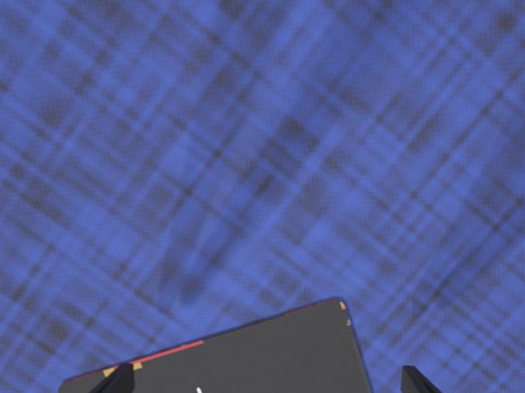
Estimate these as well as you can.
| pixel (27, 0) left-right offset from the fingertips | 5.8 cm left |
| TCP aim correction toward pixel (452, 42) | 4.6 cm right, 8.3 cm up |
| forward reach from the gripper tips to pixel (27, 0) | 1.4 cm |
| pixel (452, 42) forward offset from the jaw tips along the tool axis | 1.4 cm |
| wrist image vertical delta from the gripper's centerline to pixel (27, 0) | 9.2 cm up |
